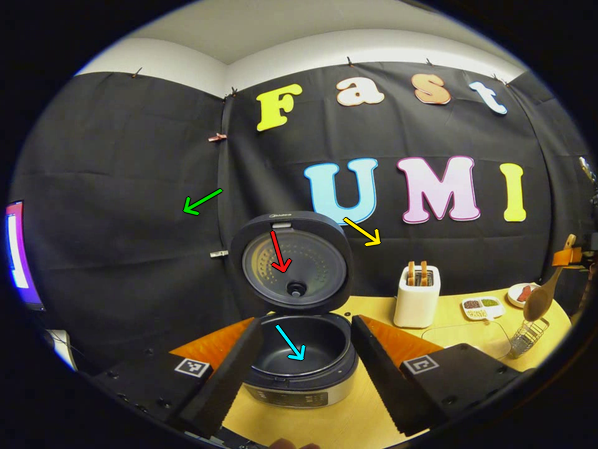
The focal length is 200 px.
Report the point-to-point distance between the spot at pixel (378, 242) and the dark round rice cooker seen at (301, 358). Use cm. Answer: It's about 62.3 cm.
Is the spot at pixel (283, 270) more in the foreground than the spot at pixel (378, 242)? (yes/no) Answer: yes
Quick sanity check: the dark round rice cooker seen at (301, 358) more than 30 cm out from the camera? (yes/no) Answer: yes
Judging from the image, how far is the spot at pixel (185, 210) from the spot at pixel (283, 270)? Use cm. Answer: Approximately 73.2 cm.
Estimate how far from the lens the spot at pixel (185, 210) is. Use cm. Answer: Approximately 87.6 cm.
